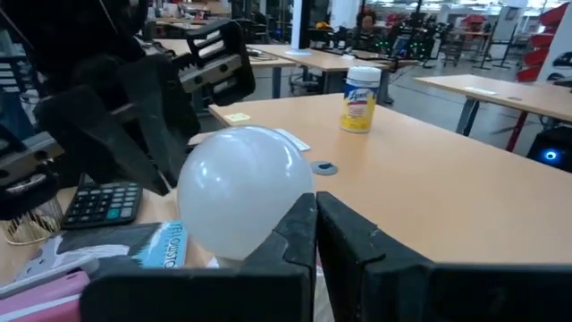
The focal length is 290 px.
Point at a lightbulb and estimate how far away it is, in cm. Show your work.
Position in the image: (245, 178)
Endpoints: (190, 233), (286, 137)
Apparent span = √((286 − 190)² + (233 − 137)²) = 136 px
Real span ≈ 5.7 cm
Distance = focal length × real span / apparent span = 290 × 5.7 / 136 = 12.2 cm
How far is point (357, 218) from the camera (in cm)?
8.0
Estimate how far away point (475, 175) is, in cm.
74.6
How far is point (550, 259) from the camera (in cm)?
48.6
